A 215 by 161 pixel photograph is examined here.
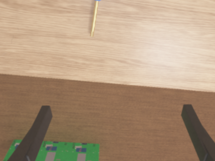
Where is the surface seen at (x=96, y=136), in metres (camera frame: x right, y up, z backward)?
(-0.088, -0.481, -1.656)

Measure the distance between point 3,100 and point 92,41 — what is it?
4.363 feet

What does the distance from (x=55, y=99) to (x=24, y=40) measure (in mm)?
1133

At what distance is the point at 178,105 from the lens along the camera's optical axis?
58.37 inches

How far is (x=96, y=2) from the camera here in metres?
0.312

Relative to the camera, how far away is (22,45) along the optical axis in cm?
36.3

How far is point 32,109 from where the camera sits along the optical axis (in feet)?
4.915

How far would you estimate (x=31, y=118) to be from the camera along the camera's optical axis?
154.6 centimetres

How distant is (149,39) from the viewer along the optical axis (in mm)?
355

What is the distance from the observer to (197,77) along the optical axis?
0.399 metres

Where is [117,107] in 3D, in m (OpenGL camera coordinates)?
(0.079, -0.212, -1.491)

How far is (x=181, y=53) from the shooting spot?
0.370 metres

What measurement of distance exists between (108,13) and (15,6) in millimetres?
156

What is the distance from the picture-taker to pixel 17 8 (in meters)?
0.329

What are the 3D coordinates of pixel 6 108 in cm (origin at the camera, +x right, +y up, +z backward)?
(-75.4, -21.2, -149.2)
